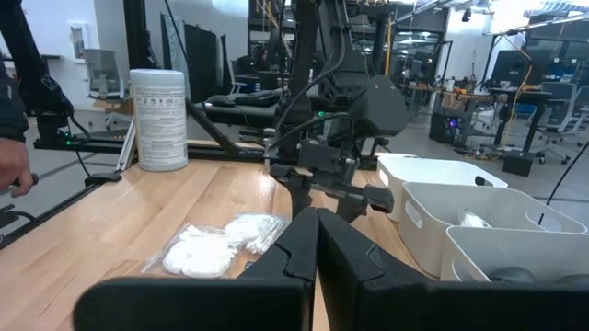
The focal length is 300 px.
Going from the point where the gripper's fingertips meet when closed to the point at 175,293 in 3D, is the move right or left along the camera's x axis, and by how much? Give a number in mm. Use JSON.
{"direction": "left", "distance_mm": 24}

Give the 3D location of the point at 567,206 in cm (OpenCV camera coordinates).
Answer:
(225.8, 33.2, 238.9)

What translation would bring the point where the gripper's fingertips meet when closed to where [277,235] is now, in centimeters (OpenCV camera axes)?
(-3.0, 8.4, 32.2)

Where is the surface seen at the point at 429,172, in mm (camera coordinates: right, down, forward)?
(268, 13, 570)

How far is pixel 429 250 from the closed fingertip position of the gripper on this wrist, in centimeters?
31.7

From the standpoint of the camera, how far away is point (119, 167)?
63.2 centimetres

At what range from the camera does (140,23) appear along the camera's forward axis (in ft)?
2.14

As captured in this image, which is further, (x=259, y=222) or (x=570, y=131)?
(x=570, y=131)

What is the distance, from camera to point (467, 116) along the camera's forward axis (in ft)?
12.62

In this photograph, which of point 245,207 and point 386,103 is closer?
point 386,103

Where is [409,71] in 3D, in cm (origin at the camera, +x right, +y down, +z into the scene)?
(190.1, -151.2, 469.6)

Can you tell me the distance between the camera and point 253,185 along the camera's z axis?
0.60 meters

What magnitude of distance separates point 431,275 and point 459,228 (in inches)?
3.01

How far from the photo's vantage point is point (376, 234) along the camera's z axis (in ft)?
1.49

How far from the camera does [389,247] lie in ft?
1.39

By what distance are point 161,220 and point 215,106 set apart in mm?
734

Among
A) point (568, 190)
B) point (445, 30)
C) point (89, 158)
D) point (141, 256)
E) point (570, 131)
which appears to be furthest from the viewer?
point (445, 30)

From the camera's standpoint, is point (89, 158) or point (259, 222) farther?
point (89, 158)

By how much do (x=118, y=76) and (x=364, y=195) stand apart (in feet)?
13.86

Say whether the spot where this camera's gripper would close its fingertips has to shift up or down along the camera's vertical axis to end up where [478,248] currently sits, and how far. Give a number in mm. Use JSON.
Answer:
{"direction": "down", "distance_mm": 77}

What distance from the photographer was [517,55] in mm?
3765

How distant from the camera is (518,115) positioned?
3.64m

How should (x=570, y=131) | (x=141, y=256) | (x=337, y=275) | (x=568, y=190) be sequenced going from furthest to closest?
(x=570, y=131), (x=568, y=190), (x=141, y=256), (x=337, y=275)

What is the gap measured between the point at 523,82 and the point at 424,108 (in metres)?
1.41

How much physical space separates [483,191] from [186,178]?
0.54 metres

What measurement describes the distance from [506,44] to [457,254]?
522.8 centimetres

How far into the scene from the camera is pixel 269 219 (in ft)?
1.53
